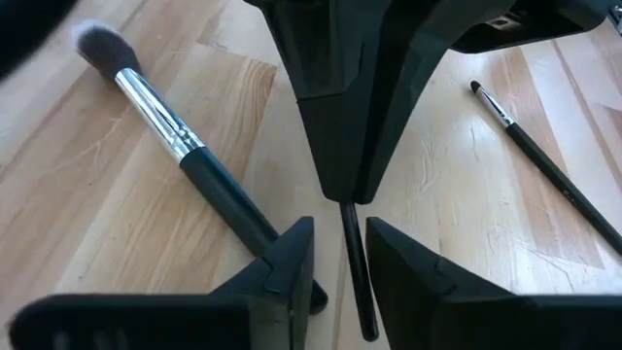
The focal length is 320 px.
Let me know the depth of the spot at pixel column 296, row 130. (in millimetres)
150 millimetres

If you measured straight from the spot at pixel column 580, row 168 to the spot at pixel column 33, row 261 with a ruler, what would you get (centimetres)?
27.1 centimetres

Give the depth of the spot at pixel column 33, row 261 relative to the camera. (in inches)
3.9 inches

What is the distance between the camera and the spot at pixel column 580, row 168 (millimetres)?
191 millimetres

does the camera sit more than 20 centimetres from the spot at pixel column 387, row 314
no

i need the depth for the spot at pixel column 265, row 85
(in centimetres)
16.0 centimetres

